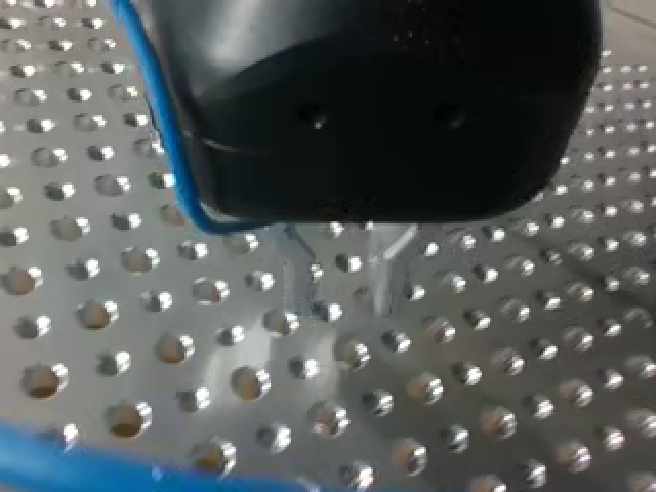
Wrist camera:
(1) What's the camera depth reading for the spot at (210, 322)? A rough figure will do.
Solution: 0.15 m.
(2) What's the camera depth reading for the spot at (195, 460)? A rough figure will do.
Solution: 0.13 m.
(3) What's the camera depth reading for the spot at (343, 456)? A rough figure will do.
Solution: 0.14 m.
(4) What's the camera depth reading for the spot at (148, 419)? A rough figure will do.
Solution: 0.13 m.
(5) What's the camera depth reading for the spot at (255, 431)? A rough figure will do.
Solution: 0.14 m.
